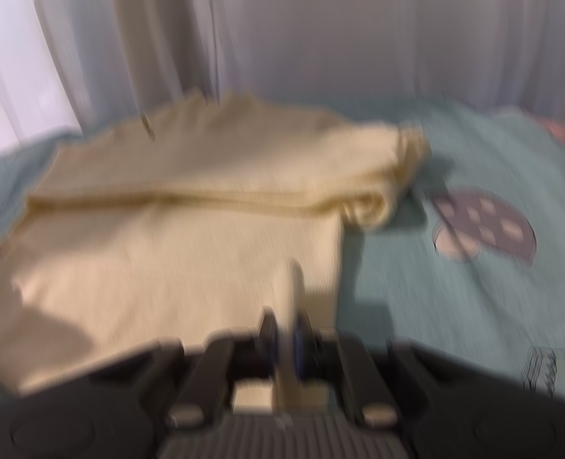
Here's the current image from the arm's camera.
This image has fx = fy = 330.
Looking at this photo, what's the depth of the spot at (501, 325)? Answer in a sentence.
The estimated depth of the spot at (501, 325) from the camera is 16cm.
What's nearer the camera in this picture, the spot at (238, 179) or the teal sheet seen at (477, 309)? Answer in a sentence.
Of the spot at (238, 179) and the teal sheet seen at (477, 309), the shallower in depth is the teal sheet seen at (477, 309).
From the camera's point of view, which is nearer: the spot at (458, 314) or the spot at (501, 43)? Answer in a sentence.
When the spot at (458, 314) and the spot at (501, 43) are compared by distance to the camera, the closer is the spot at (458, 314).
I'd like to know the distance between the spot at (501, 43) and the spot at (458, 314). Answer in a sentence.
As the crow flies, the spot at (501, 43) to the spot at (458, 314) is 51cm.
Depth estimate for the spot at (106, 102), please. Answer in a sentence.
Along the camera's viewing axis, the spot at (106, 102) is 54cm out.
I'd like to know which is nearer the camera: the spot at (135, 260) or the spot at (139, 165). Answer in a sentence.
From the camera's viewpoint, the closer of the spot at (135, 260) and the spot at (139, 165) is the spot at (135, 260).
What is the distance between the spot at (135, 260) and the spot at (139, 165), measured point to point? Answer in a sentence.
The spot at (135, 260) and the spot at (139, 165) are 13cm apart.
